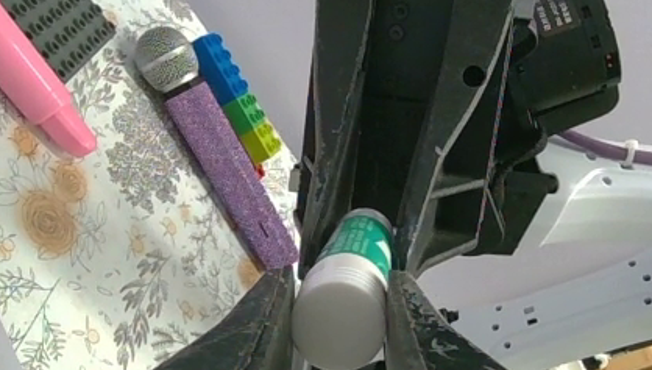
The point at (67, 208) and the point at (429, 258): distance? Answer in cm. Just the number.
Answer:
31
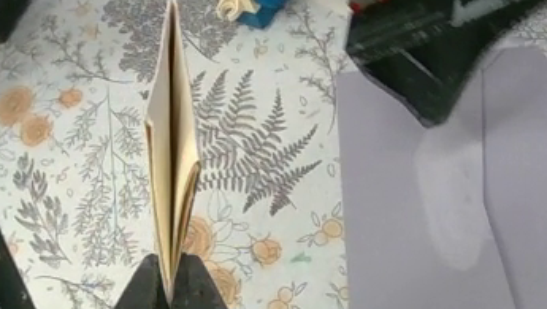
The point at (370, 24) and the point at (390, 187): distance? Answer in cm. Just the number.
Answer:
14
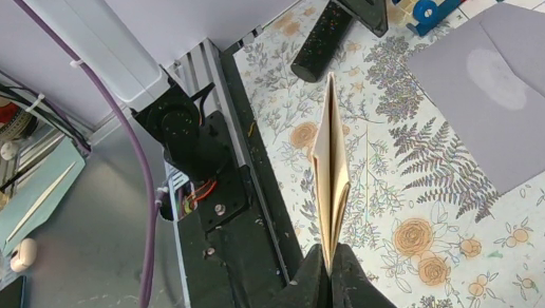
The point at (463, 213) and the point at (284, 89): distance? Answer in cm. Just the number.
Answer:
33
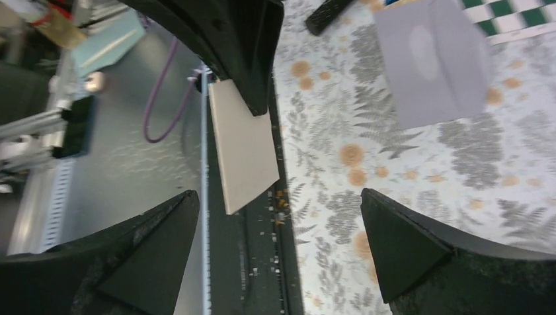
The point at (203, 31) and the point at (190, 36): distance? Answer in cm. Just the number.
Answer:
1
